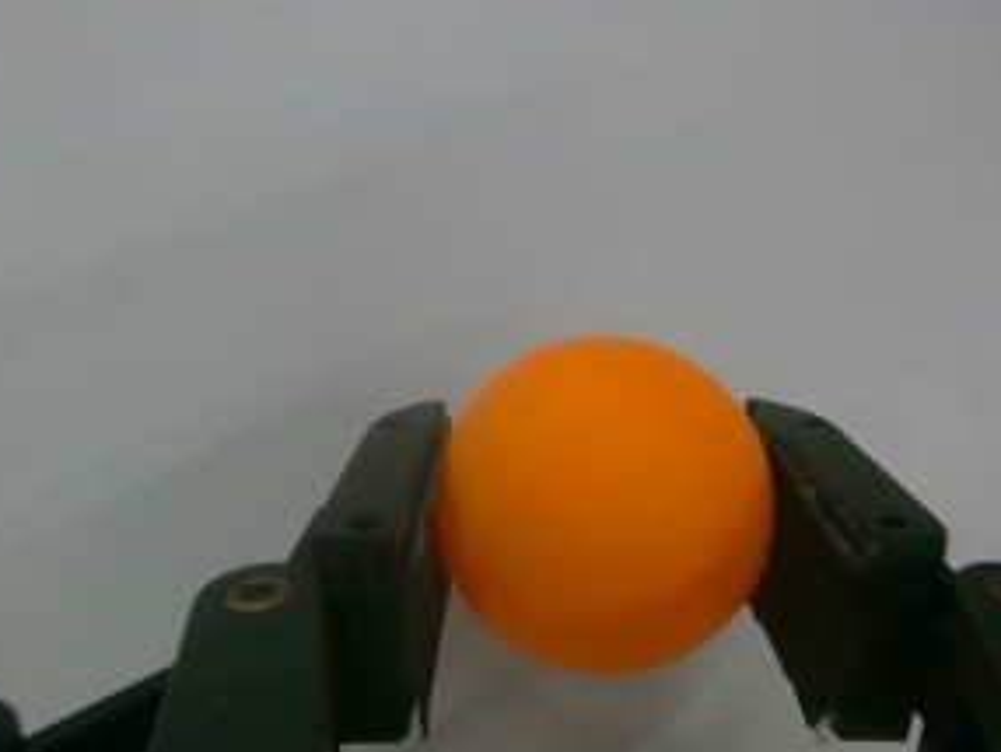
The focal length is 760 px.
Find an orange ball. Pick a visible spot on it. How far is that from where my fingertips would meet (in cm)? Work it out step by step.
Where the fingertips would meet: pixel (586, 466), depth ≈ 11.4 cm
Orange ball: pixel (607, 498), depth ≈ 6.9 cm
Ahead = object depth - fingertip depth = 6.9 - 11.4 = -4.5 cm
Right of the fingertips ≈ -0.2 cm
Down from the fingertips ≈ 0.0 cm
Total distance = √(ahead² + right² + down²) = √((-4.5)² + (-0.2)² + 0.0²) = 4.5 cm
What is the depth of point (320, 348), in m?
0.14
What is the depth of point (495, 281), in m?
0.16
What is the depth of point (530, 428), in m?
0.07
